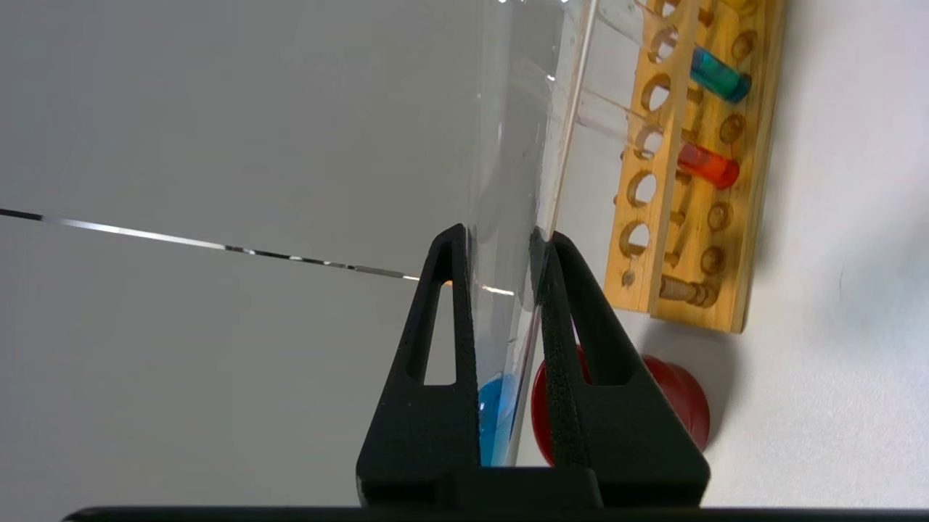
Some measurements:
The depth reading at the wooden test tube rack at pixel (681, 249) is 32.6 cm.
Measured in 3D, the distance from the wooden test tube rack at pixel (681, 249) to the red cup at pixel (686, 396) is 9.9 cm.
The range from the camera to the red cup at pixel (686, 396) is 29.5 cm.
